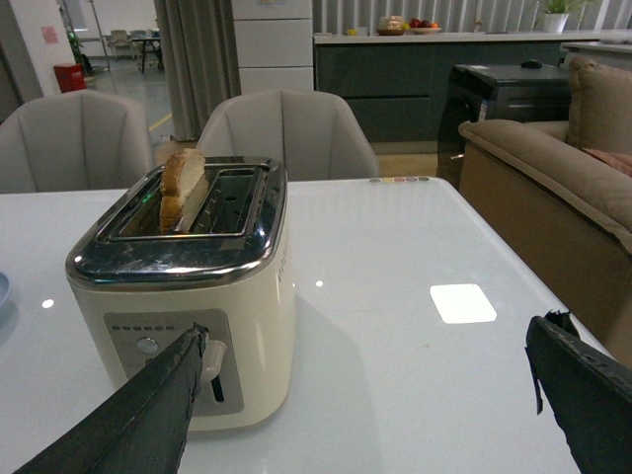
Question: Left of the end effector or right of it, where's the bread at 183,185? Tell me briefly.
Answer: Confirmed: left.

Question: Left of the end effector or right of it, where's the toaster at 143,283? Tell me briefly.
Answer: Confirmed: left.

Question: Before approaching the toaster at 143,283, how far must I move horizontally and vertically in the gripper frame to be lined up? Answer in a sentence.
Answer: Shift 5 in left and 3 in down.

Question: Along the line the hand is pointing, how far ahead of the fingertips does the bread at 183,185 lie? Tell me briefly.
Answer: 10 in.

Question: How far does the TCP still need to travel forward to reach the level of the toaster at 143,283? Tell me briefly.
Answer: 5 in.

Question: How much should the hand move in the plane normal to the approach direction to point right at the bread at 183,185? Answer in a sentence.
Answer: Move 5 in left and 2 in down.

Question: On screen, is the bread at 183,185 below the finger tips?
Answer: No.

